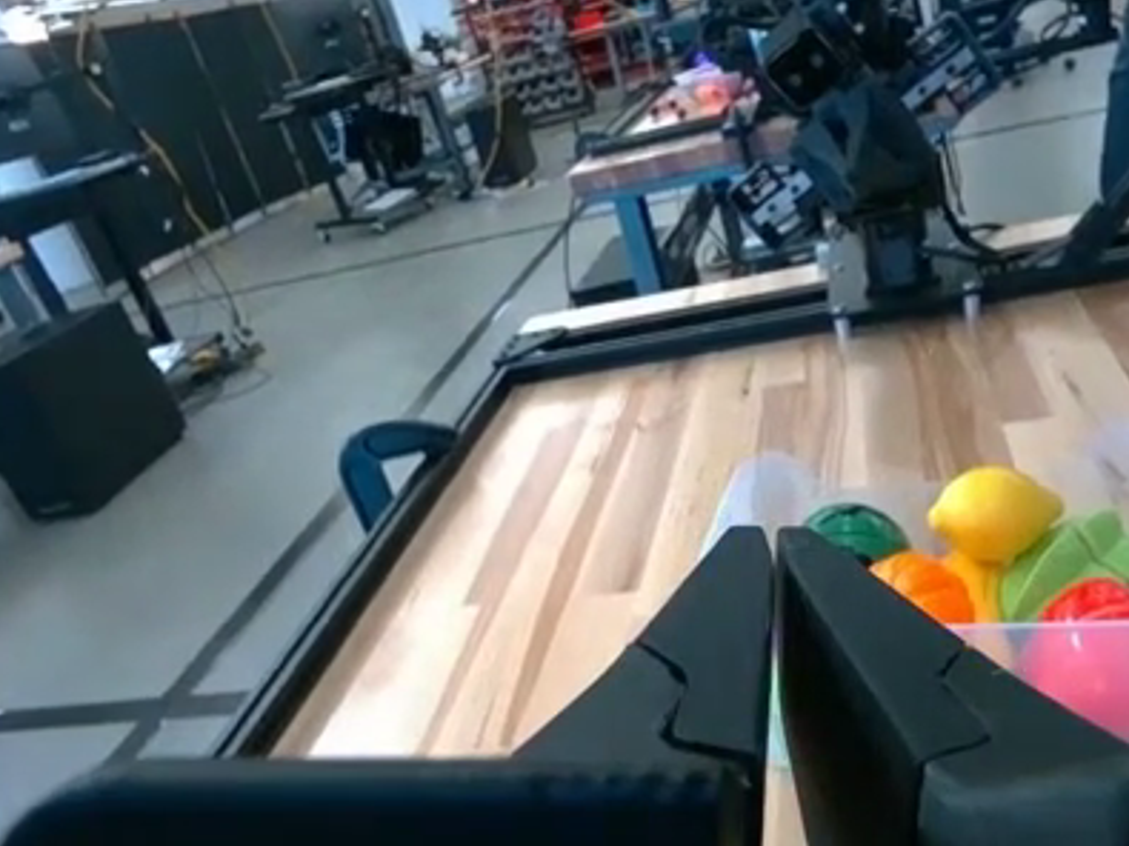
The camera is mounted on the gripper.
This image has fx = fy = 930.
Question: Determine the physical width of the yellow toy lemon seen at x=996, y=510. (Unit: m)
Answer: Somewhere near 0.046m.

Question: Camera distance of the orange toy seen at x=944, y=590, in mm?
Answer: It's roughly 394mm from the lens.

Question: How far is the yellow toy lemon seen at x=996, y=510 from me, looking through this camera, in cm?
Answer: Roughly 41.0cm from the viewpoint.

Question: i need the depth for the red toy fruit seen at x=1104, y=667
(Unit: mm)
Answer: That's 327mm.

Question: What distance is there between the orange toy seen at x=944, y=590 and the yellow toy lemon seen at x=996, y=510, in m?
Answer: Approximately 0.045m.

